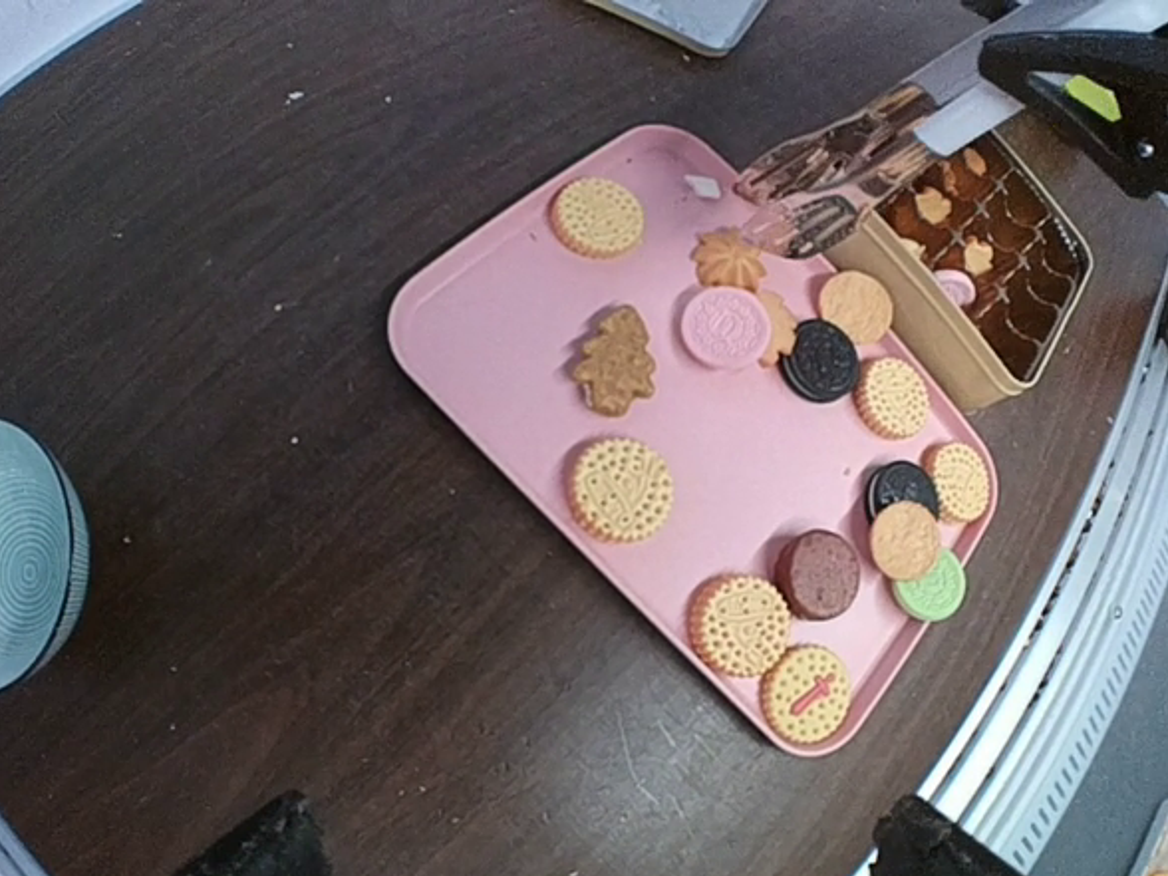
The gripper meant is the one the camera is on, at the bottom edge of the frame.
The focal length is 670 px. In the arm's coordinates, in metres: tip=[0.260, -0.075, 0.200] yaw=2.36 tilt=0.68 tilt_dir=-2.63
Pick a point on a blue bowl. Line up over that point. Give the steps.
Blue bowl: at (12, 521)
Going straight down, the gripper lands at: (506, 715)
Gap right in the image ≈ -0.220 m
Gap up in the image ≈ 0.067 m
Image right, in the arm's axes = (cos(yaw), sin(yaw)) = (cos(2.36), sin(2.36)) = (-0.710, 0.704)
Image up, in the arm's axes = (-sin(yaw), cos(yaw)) = (-0.704, -0.710)
Move = gap right × image right + gap up × image up = -0.220 × (-0.710, 0.704) + 0.067 × (-0.704, -0.710) = (0.109, -0.202) m
Goal = tip + move = (0.260, -0.075) + (0.109, -0.202) = (0.369, -0.277) m
Length of the move = √(0.109² + (-0.202)²) = 0.230 m
Lined up to begin with (within 0.02 m)? 0.230 ≥ 0.02, so no
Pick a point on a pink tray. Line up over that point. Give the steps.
Pink tray: at (489, 326)
Going straight down, the gripper lands at: (506, 715)
Gap right in the image ≈ -0.014 m
Gap up in the image ≈ 0.178 m
Image right, in the arm's axes = (cos(yaw), sin(yaw)) = (cos(2.36), sin(2.36)) = (-0.710, 0.704)
Image up, in the arm's axes = (-sin(yaw), cos(yaw)) = (-0.704, -0.710)
Move = gap right × image right + gap up × image up = -0.014 × (-0.710, 0.704) + 0.178 × (-0.704, -0.710) = (-0.115, -0.136) m
Goal = tip + move = (0.260, -0.075) + (-0.115, -0.136) = (0.145, -0.211) m
Length of the move = √((-0.115)² + (-0.136)²) = 0.178 m
Lined up to begin with (within 0.02 m)? 0.178 ≥ 0.02, so no
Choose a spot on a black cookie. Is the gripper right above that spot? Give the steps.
Black cookie: at (821, 368)
Going straight down, the gripper lands at: (506, 715)
Gap right in the image ≈ 0.159 m
Gap up in the image ≈ 0.172 m
Image right, in the arm's axes = (cos(yaw), sin(yaw)) = (cos(2.36), sin(2.36)) = (-0.710, 0.704)
Image up, in the arm's axes = (-sin(yaw), cos(yaw)) = (-0.704, -0.710)
Move = gap right × image right + gap up × image up = 0.159 × (-0.710, 0.704) + 0.172 × (-0.704, -0.710) = (-0.234, -0.010) m
Goal = tip + move = (0.260, -0.075) + (-0.234, -0.010) = (0.026, -0.085) m
Length of the move = √((-0.234)² + (-0.010)²) = 0.234 m
Lined up (within 0.02 m)? 0.234 ≥ 0.02, so no
